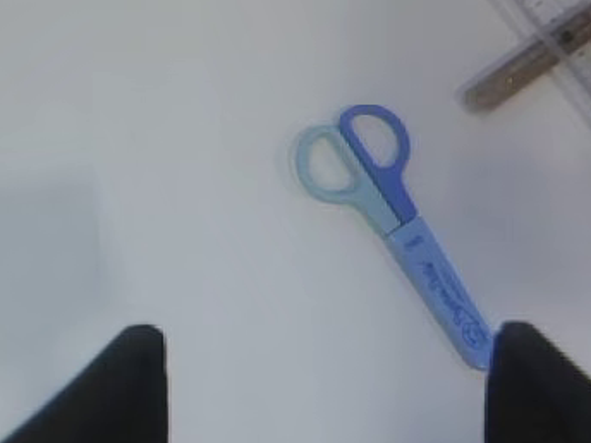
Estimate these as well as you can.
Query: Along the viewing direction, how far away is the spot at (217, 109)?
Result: approximately 35.5 cm
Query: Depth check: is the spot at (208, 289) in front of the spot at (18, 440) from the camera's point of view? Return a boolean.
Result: false
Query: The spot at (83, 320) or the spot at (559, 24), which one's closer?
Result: the spot at (83, 320)
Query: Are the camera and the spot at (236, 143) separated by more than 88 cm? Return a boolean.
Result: false
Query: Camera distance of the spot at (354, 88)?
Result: approximately 36.7 cm
